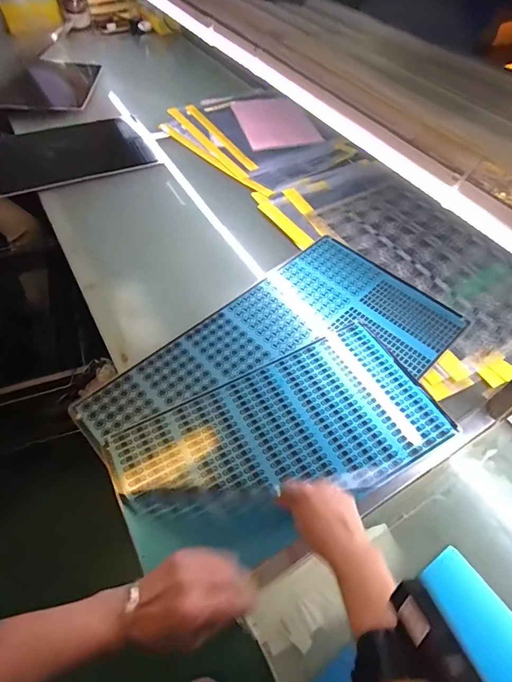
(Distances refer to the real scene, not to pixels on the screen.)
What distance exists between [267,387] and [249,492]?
0.567 feet

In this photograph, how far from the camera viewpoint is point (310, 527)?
419mm

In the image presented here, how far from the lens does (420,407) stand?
631mm

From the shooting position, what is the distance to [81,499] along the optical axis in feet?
3.794

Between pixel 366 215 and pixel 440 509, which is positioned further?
pixel 366 215

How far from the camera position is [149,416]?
2.023ft

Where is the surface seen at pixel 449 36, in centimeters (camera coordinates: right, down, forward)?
(69.1, -108.5, 138.3)

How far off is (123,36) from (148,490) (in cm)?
214.1

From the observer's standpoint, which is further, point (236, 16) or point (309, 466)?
point (236, 16)

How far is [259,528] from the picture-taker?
20.28 inches

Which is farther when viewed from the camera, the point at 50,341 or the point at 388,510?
the point at 50,341

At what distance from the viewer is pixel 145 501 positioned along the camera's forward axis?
0.537 meters

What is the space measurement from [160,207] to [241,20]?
1.795ft

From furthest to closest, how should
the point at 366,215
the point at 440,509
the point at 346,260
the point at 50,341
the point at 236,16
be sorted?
1. the point at 50,341
2. the point at 236,16
3. the point at 366,215
4. the point at 346,260
5. the point at 440,509

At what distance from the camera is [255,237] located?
3.395ft

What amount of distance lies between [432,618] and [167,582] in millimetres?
234

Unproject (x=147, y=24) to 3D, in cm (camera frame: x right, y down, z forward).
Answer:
(-50.1, -145.9, 178.9)

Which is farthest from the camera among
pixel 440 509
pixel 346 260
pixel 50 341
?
pixel 50 341

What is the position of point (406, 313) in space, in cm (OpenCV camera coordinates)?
(28.8, -5.2, 74.3)

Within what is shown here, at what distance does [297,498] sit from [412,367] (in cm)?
34.8

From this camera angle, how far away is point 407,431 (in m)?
0.607

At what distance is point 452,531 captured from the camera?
522 millimetres

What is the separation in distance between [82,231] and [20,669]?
0.855 m
